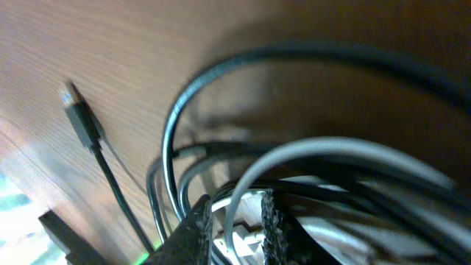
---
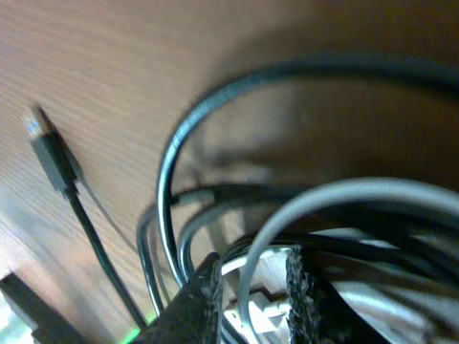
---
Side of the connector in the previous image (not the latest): left.
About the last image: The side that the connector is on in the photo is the left.
